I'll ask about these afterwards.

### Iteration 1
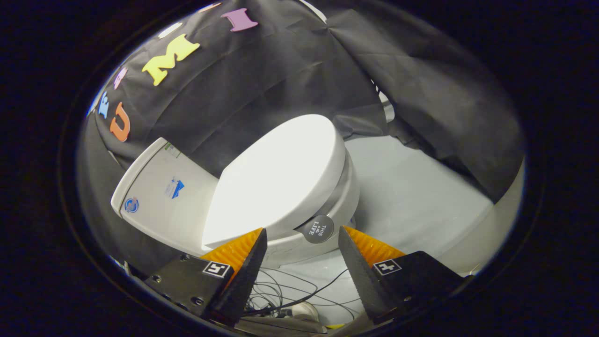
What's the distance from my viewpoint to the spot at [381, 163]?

~63.1 centimeters

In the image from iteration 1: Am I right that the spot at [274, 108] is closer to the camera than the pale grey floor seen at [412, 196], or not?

no


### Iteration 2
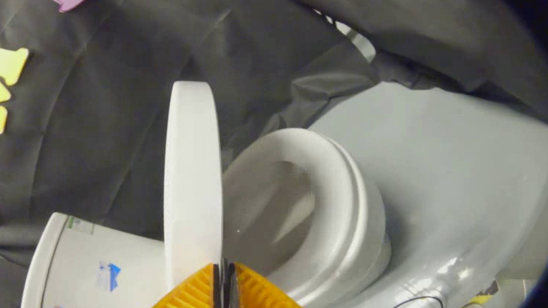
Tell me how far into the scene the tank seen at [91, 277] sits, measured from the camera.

~32.8 centimeters

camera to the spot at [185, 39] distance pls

~75.7 centimeters

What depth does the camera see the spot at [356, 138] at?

~74.0 centimeters


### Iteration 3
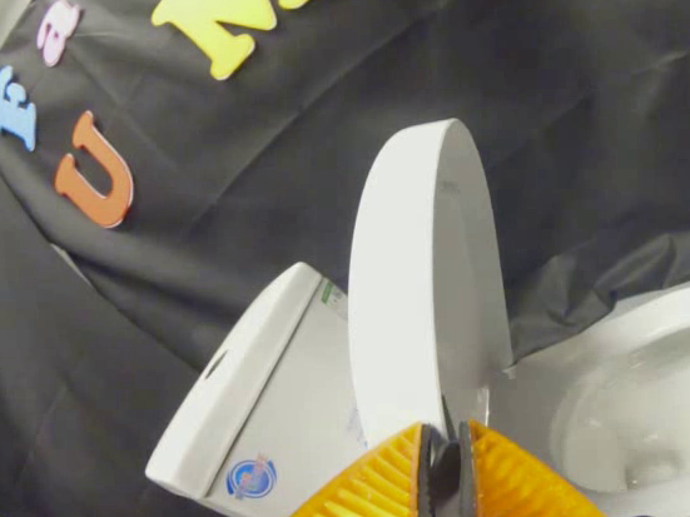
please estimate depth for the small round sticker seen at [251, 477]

~32.0 centimeters

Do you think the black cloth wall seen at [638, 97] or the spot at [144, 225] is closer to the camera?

the black cloth wall seen at [638, 97]


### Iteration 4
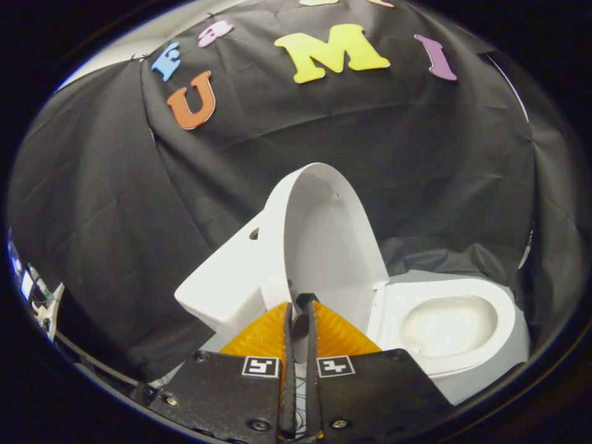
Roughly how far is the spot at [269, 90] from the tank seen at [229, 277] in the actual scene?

~89.6 centimeters

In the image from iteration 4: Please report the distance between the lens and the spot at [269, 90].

~70.1 centimeters

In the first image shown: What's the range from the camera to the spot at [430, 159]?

~48.3 centimeters

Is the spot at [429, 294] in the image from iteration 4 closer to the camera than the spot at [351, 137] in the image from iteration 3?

yes

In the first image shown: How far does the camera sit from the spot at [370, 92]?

~67.5 centimeters

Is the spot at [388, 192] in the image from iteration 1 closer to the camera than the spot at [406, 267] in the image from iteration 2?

no

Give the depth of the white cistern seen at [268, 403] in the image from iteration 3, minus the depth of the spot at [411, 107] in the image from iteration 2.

-23.3 centimeters

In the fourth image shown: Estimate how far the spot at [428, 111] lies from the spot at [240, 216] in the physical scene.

~115.8 centimeters

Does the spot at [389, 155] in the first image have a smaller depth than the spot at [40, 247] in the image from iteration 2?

no

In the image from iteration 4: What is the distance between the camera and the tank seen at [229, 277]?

~22.4 centimeters

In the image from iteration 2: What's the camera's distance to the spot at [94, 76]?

~65.1 centimeters

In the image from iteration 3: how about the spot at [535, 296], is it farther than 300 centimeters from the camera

no

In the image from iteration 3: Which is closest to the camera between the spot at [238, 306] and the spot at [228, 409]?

the spot at [228, 409]

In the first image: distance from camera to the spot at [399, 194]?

~48.1 centimeters

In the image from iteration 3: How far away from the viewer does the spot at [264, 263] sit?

~111.9 centimeters

